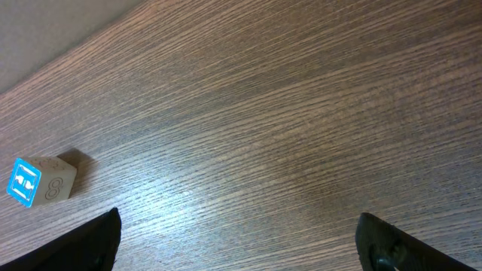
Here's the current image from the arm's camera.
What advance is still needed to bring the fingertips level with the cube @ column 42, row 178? 3.0 in
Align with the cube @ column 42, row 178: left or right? left
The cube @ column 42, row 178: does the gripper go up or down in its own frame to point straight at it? down
